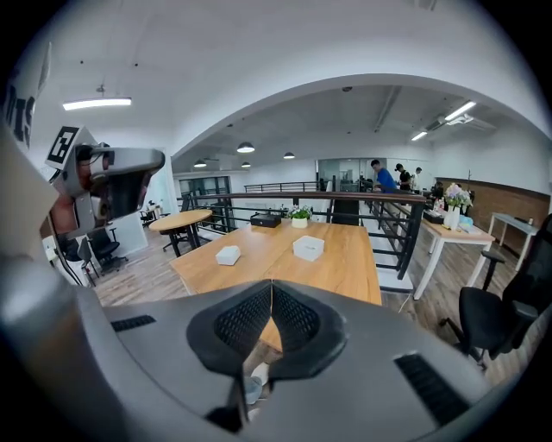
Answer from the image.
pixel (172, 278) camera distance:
1.48 m.
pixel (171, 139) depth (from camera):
2.59 m.
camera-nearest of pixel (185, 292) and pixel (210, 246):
Pixel (210, 246).
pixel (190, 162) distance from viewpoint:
5.12 m.
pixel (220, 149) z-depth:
5.88 m.
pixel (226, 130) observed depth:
4.53 m.
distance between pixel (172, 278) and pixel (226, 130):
5.35 m.
